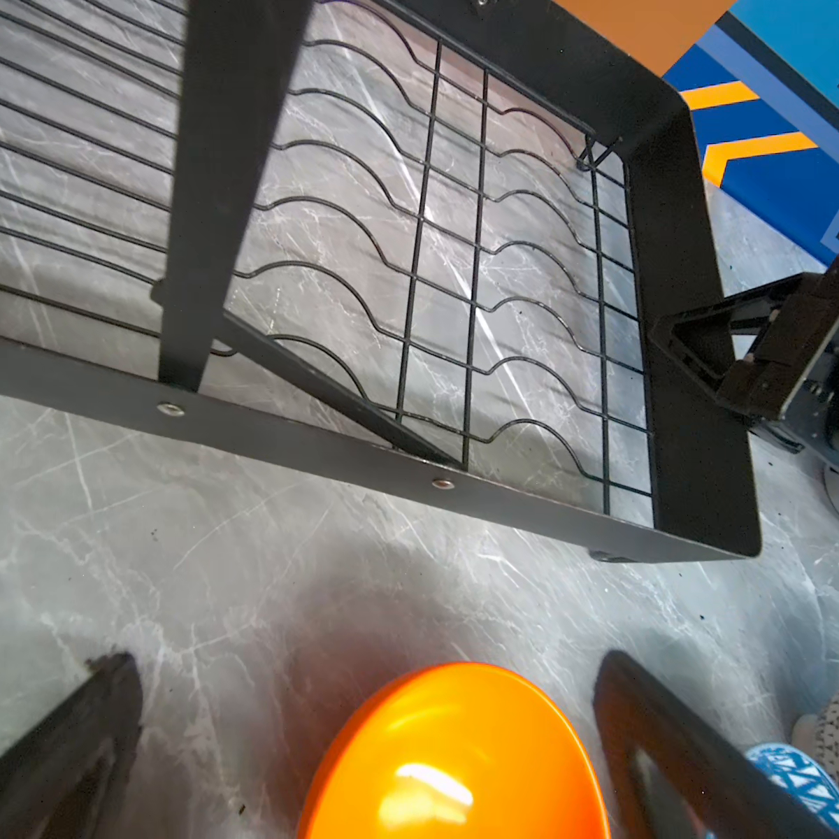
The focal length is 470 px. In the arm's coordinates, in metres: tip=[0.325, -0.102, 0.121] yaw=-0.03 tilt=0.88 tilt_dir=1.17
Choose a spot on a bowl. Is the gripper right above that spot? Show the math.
Bowl: at (461, 758)
Spot straight below the gripper: (256, 637)
Offset right in the picture ~ 0.070 m
Offset up in the picture ~ -0.039 m
Picture right, in the arm's axes = (cos(yaw), sin(yaw)) = (cos(-0.03), sin(-0.03)) = (1.000, -0.030)
Picture up, in the arm's axes = (-sin(yaw), cos(yaw)) = (0.030, 1.000)
Move = offset right * picture right + offset up * picture up = 0.070 * (1.000, -0.030) + (-0.039) * (0.030, 1.000) = (0.069, -0.041) m
Goal = tip + move = (0.325, -0.102) + (0.069, -0.041) = (0.394, -0.143) m
Distance to move = sqrt(0.069**2 + (-0.041)**2) = 0.080 m
Lined up (within 0.02 m)? 0.080 >= 0.02, so no
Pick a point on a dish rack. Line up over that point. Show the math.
Dish rack: at (330, 237)
Spot straight below the gripper: (256, 637)
Offset right in the picture ~ 0.023 m
Offset up in the picture ~ 0.179 m
Picture right, in the arm's axes = (cos(yaw), sin(yaw)) = (cos(-0.03), sin(-0.03)) = (1.000, -0.030)
Picture up, in the arm's axes = (-sin(yaw), cos(yaw)) = (0.030, 1.000)
Move = offset right * picture right + offset up * picture up = 0.023 * (1.000, -0.030) + 0.179 * (0.030, 1.000) = (0.028, 0.178) m
Goal = tip + move = (0.325, -0.102) + (0.028, 0.178) = (0.353, 0.076) m
Distance to move = sqrt(0.028**2 + 0.178**2) = 0.180 m
Lined up before the move (within 0.02 m)? 0.180 >= 0.02, so no
